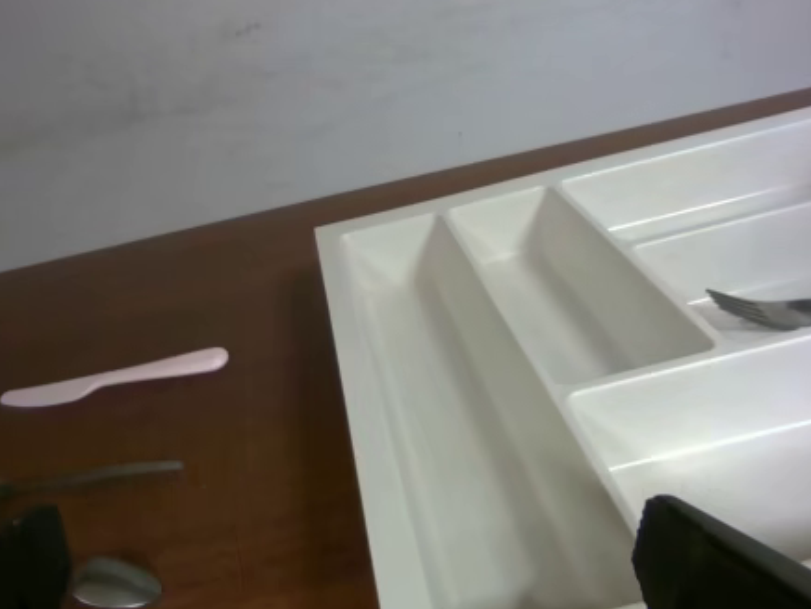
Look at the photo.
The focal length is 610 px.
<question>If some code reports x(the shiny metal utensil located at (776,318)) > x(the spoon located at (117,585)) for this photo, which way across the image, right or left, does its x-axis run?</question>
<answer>right</answer>
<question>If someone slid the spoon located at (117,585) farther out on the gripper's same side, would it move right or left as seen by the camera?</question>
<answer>left</answer>
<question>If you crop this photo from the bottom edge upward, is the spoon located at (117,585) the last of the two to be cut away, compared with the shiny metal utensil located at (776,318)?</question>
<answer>no</answer>
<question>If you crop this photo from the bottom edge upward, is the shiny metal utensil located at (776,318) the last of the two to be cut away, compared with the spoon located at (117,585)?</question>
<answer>yes</answer>
